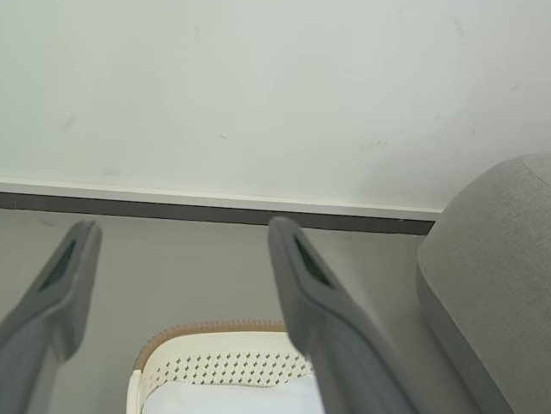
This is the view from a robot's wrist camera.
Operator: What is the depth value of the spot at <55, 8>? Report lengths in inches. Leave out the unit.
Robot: 22
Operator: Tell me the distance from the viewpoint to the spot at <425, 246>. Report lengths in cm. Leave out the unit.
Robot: 75
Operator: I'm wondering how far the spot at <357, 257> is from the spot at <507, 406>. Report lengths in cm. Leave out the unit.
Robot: 36
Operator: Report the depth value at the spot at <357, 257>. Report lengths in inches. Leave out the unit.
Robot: 35
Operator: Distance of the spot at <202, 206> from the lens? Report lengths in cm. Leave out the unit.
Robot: 83
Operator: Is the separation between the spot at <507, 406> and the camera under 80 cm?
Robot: yes
